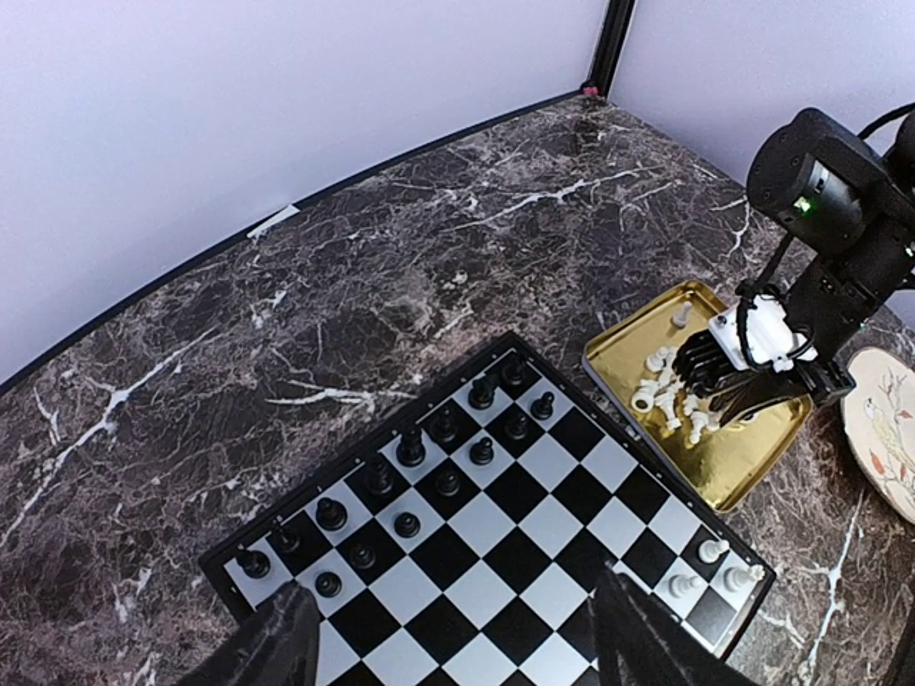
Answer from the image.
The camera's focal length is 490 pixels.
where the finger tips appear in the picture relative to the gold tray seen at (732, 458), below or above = below
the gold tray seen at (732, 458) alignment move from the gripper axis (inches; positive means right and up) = 8.9, -5.3
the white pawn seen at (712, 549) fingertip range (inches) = 10.7
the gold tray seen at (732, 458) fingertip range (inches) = 13.4
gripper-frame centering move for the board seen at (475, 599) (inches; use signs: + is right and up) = 0.6, -6.2
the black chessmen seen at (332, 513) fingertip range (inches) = 7.6
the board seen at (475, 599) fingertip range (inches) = 7.7
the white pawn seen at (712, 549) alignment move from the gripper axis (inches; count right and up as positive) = 7.0, -6.0
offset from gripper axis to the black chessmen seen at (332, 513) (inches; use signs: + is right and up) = -2.7, -4.4
